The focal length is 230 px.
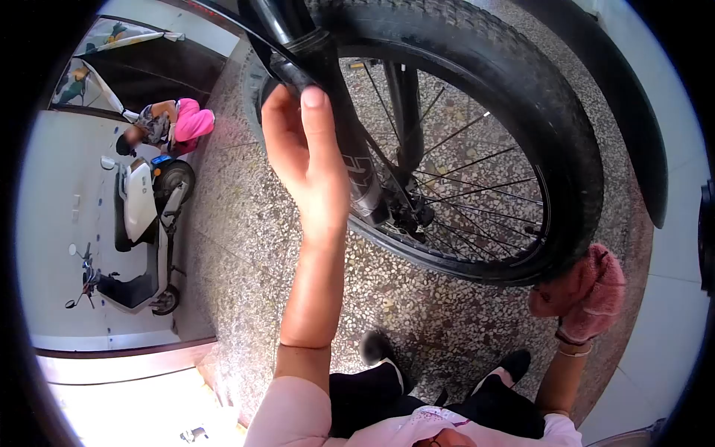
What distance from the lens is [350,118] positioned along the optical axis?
166mm

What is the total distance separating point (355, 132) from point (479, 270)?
38.8 centimetres

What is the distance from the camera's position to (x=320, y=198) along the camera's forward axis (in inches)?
6.35

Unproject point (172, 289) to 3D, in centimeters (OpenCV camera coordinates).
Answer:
(-178.6, 48.1, 150.5)

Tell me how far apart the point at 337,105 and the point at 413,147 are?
0.540 ft

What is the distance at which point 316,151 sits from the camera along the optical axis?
13.8cm

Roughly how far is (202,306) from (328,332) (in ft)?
5.295

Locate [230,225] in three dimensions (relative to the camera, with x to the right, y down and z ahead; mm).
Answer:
(-754, -68, 1104)

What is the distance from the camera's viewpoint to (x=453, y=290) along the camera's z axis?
1.907 ft

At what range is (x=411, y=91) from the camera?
9.00 inches

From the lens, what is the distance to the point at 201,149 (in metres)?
1.427

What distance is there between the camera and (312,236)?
19.1 cm

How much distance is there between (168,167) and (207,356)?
1.513m

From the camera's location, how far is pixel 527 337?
469 millimetres

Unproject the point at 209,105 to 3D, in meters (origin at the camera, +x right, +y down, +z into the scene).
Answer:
(-1.688, -1.417, 1.715)

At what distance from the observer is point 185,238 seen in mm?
1490
